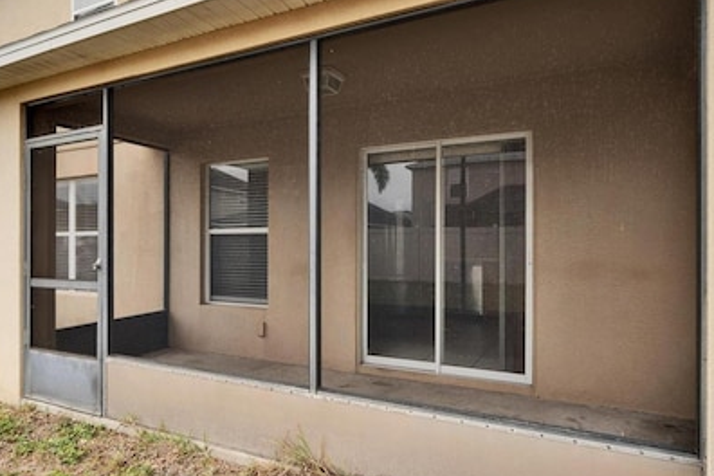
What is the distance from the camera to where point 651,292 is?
12.5ft

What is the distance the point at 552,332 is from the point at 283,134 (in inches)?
131

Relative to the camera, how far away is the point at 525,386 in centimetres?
412

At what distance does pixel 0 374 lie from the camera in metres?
4.47

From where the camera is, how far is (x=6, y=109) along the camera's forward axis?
4417 mm

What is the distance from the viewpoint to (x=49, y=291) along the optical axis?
4.46m

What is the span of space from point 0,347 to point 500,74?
16.8 feet

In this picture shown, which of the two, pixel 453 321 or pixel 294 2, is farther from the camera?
pixel 453 321

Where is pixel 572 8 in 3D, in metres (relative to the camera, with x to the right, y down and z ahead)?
(1.31, -1.41, 3.07)

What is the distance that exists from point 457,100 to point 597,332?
227 cm

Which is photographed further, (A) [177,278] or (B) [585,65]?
(A) [177,278]

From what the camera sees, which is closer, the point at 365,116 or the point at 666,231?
the point at 666,231

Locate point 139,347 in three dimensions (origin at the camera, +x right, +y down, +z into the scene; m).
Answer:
(-2.51, 1.26, 5.49)

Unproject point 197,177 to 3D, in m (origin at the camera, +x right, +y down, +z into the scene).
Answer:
(-1.93, -0.72, 5.81)

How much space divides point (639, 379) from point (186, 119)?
4916mm

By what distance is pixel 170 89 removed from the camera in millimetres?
4354

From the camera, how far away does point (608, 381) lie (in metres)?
3.89

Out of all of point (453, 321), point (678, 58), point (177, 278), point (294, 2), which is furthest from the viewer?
point (177, 278)

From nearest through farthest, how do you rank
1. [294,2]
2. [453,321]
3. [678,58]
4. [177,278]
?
[294,2] < [678,58] < [453,321] < [177,278]

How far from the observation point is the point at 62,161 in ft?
16.9

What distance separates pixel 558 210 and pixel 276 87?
2645 mm

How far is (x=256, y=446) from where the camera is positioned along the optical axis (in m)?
3.24

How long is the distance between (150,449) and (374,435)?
5.78 ft
